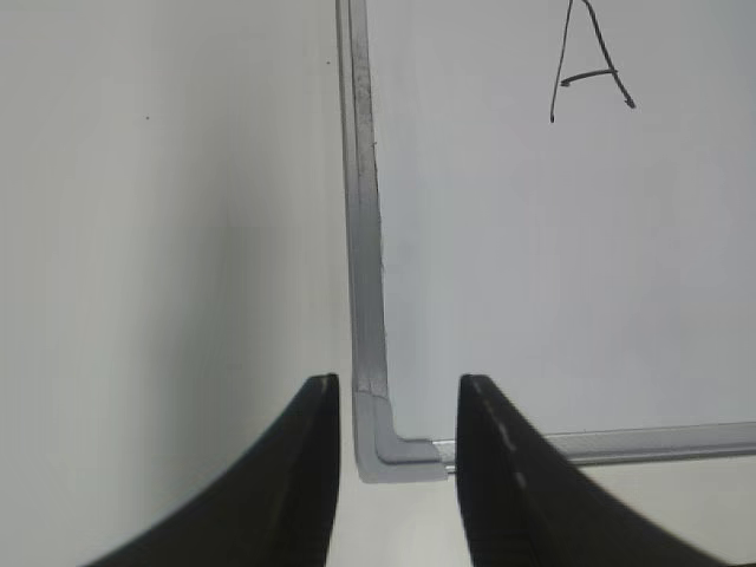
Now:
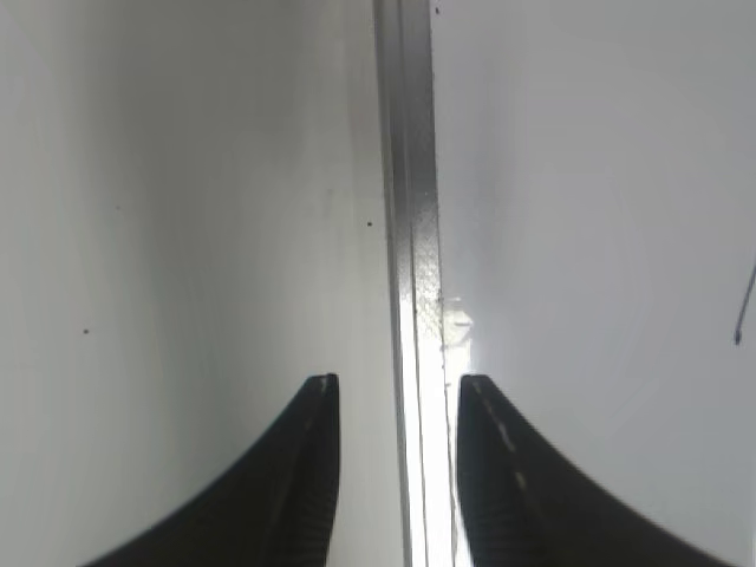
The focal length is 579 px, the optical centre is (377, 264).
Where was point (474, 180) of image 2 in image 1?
[387, 44]
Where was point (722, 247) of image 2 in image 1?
[538, 85]
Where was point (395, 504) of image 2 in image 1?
[342, 248]
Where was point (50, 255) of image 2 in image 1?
[129, 81]
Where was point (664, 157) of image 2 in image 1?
[497, 36]
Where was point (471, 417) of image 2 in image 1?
on the gripper
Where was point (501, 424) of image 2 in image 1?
on the gripper
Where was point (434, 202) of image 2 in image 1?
[364, 57]
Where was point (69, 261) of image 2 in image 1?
[140, 84]
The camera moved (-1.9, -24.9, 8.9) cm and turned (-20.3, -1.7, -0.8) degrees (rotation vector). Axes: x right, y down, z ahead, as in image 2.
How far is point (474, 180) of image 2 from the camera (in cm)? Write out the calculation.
In image 1: (387, 44)
Lens distortion: small
Corrected for the turn = (387, 44) rotated by (20.3, 1.7, 0.8) degrees = (414, -241)
Shift in y = -241 - 180 = -421 px
Pixels from centre = -241 - 264 = -505 px
Depth = (focal length * move down - pixels from centre * move ahead) / shift = (579 * (-24.9) - (-505) * 8.9) / (-421) = (-14417.1 - (-4494.5)) / (-421) = -9922.6 / (-421) = 23.6 cm
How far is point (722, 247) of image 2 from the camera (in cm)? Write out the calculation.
In image 1: (538, 85)
Lens distortion: small
Corrected for the turn = (538, 85) rotated by (20.3, 1.7, 0.8) degrees = (597, -180)
Shift in y = -180 - 247 = -427 px
Pixels from centre = -180 - 264 = -444 px
Depth = (focal length * move down - pixels from centre * move ahead) / shift = (579 * (-24.9) - (-444) * 8.9) / (-427) = (-14417.1 - (-3951.6)) / (-427) = -10465.5 / (-427) = 24.5 cm
